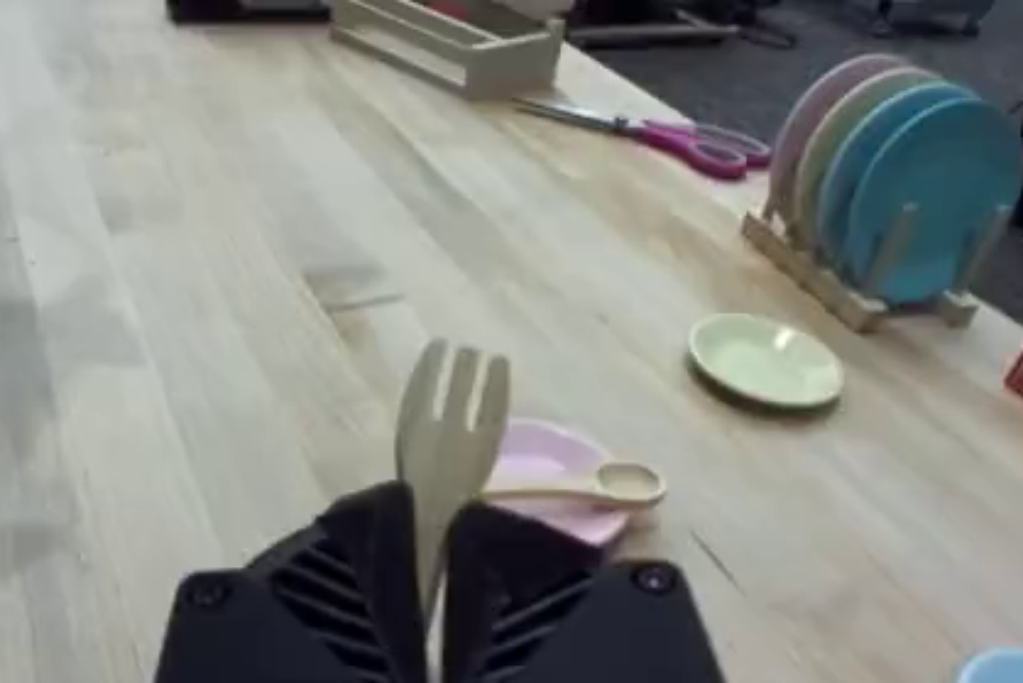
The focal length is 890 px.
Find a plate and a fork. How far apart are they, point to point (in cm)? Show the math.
Plate: at (764, 358), depth ≈ 47.3 cm
Fork: at (449, 444), depth ≈ 19.6 cm
Offset in the image plane ≈ 17.9 cm
Depth offset = 47.3 - 19.6 = 27.7 cm
Total distance = √(offset in the image plane² + depth offset²) = √(17.9² + 27.7²) = 33.0 cm
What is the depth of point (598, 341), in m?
0.475
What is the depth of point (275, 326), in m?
0.450
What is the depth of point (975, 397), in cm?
47.4
